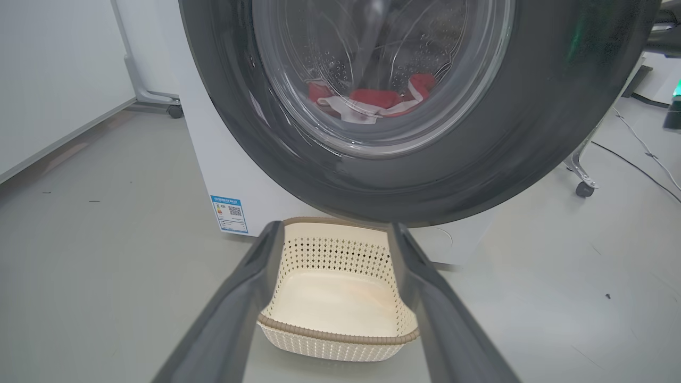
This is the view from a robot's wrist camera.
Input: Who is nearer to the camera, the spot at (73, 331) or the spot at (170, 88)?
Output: the spot at (73, 331)
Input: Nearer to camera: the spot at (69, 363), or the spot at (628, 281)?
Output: the spot at (69, 363)
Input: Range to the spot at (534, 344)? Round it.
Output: 50 cm
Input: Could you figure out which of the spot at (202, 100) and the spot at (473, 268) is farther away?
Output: the spot at (473, 268)
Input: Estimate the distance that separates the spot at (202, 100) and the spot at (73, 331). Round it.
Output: 47 cm
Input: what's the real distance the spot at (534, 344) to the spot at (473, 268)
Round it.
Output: 19 cm
